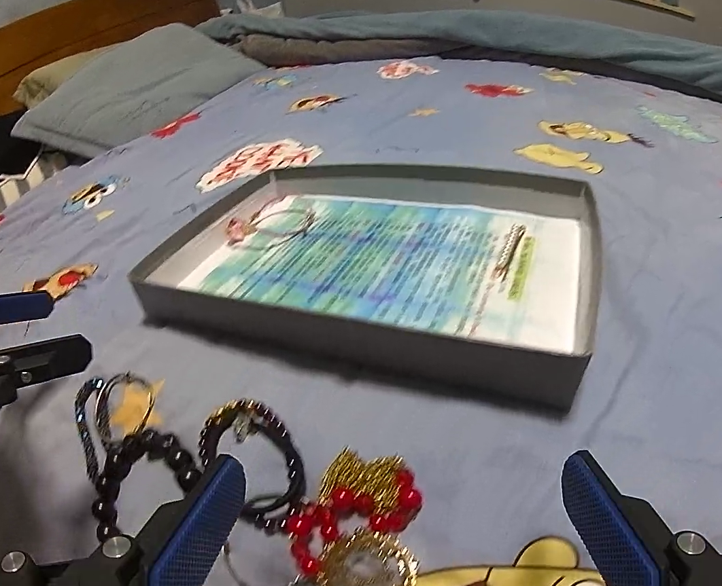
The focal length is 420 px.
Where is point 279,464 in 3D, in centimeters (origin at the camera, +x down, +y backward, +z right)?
(7.6, -17.6, -3.8)

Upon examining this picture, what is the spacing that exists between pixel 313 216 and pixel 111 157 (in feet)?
1.97

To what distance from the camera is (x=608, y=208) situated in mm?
305

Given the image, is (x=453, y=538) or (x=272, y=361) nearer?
(x=453, y=538)

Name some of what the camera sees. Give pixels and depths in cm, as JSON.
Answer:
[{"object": "matt grey tray", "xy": [351, 326], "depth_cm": 19.2}]

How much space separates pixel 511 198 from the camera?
1.022ft

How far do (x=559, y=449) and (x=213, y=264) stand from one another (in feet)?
0.94

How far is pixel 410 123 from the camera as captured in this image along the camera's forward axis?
561 millimetres

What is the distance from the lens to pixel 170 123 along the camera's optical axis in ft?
2.60

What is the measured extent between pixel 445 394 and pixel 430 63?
1.05 meters

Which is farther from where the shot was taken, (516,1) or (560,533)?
(516,1)

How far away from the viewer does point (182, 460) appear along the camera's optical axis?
0.18 metres

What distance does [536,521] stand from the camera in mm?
130

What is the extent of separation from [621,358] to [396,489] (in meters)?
0.13

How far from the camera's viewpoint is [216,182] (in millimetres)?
485

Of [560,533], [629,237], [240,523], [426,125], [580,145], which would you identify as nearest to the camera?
[560,533]

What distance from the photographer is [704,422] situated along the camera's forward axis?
14.3 centimetres

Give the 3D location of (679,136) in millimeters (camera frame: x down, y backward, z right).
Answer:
(-267, -479, 481)
